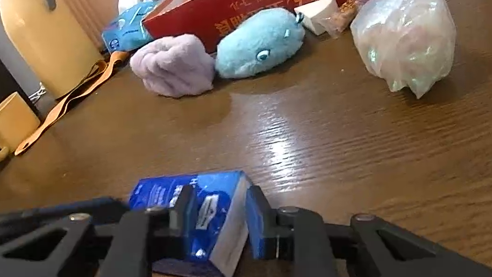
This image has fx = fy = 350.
The purple cloth is approximately 6.1 centimetres in width.
The picture puts the purple cloth at a depth of 31.1 centimetres.
Seen from the camera, the light blue plush lies at a depth of 28.6 centimetres.
The true length of the light blue plush, not its pixel size, is 9.0 centimetres.
Of the orange-rimmed cardboard box and the yellow mug, the camera is closer to the orange-rimmed cardboard box.
